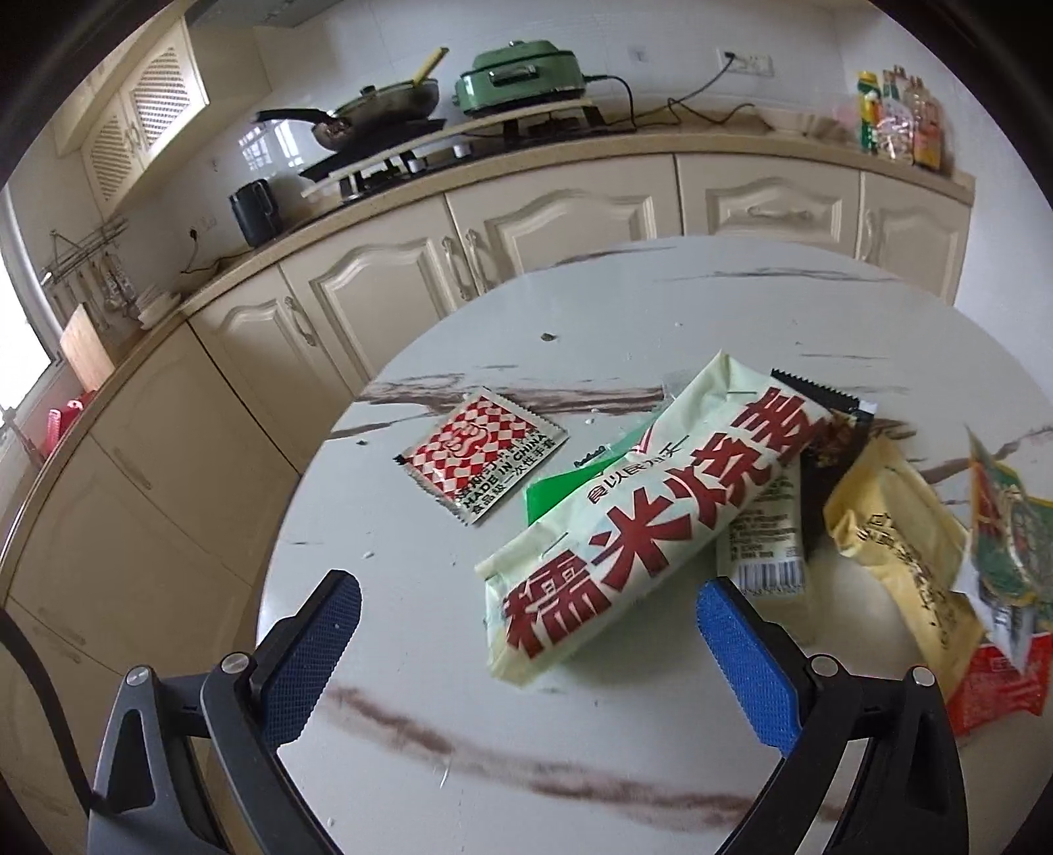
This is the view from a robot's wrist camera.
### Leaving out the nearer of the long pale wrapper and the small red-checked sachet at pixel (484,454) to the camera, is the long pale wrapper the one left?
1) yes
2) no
2)

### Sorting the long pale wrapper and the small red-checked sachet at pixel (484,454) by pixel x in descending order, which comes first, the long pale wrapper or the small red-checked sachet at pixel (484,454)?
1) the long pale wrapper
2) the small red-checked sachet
1)

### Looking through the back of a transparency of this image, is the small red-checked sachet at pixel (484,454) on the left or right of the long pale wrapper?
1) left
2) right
2)

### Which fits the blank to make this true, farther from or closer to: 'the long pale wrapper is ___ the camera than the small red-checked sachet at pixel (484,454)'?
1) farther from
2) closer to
2)

